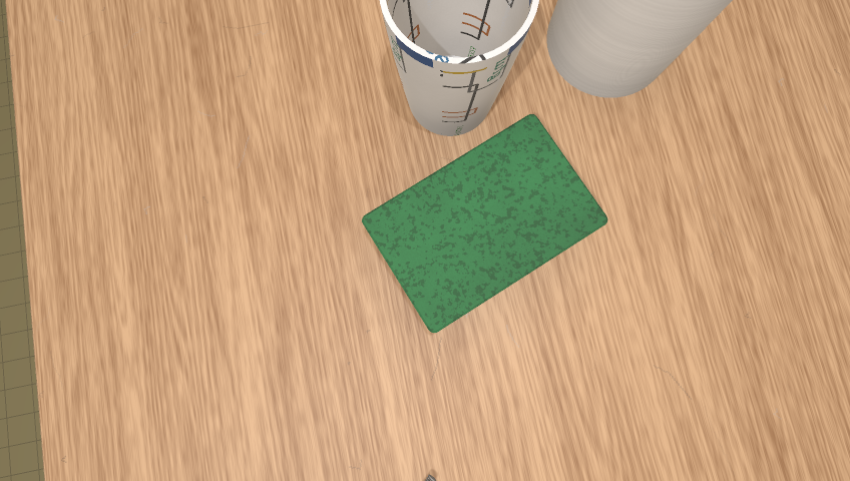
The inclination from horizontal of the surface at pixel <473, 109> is 85°.
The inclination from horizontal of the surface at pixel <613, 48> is 89°.
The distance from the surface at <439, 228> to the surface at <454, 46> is 10.6 centimetres.
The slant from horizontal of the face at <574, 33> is 89°.
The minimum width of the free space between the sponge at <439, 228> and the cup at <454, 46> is 1.4 centimetres.
